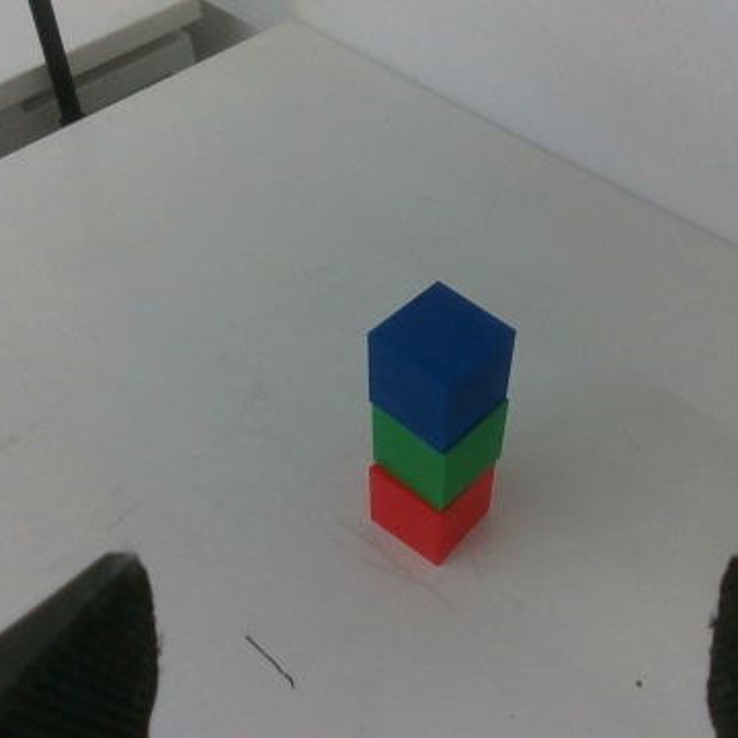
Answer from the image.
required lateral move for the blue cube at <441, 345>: Right.
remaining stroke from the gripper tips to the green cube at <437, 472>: 30.9 cm.
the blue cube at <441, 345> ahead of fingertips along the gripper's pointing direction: 29.3 cm.
